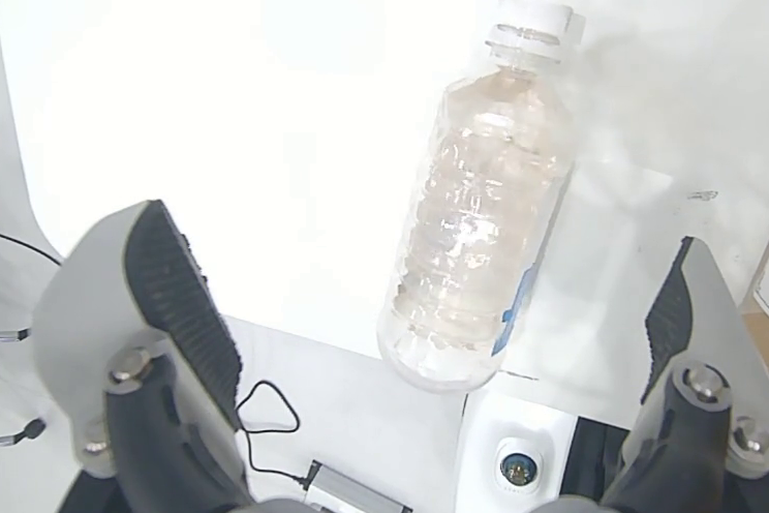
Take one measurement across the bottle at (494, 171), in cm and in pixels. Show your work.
Real span ≈ 17.3 cm
Edges: (432, 390), (544, 2)
Span in pixels = √((544 - 432)² + (390 - 2)²) = 404 px
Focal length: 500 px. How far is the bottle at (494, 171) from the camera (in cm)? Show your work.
Depth = focal length × real span / span in pixels = 500 × 17.3 / 404 = 21.4 cm
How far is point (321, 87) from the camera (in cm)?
26.3
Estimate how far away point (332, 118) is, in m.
0.268
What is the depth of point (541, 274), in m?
0.270
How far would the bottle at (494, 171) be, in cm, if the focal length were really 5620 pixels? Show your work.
Depth = focal length × real span / span in pixels = 5620 × 17.3 / 404 = 240.7 cm
